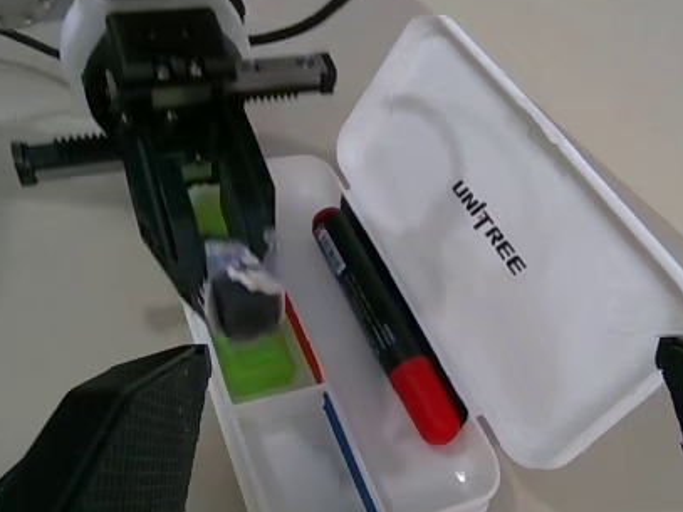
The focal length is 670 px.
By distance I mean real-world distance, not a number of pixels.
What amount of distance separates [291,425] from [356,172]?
5.34 inches

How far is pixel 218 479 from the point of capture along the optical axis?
0.234 metres

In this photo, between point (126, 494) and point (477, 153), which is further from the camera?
point (477, 153)

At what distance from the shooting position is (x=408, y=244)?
29.4 centimetres

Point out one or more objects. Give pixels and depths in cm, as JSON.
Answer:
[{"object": "pencil case", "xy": [527, 277], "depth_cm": 23.4}]

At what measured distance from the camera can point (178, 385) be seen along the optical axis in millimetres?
90

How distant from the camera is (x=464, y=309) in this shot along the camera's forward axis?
262mm

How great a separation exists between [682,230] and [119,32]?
11.79 inches

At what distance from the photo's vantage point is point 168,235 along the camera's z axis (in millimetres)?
205

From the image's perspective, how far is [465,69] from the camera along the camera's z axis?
268 millimetres

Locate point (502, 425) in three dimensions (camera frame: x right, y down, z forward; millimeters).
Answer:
(59, 63, 237)

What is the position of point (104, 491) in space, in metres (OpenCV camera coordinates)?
(-0.024, 0.024, 0.066)

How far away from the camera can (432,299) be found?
27.8cm

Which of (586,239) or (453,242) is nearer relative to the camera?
(586,239)

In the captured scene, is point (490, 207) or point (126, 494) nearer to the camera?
point (126, 494)

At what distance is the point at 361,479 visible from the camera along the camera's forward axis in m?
0.227
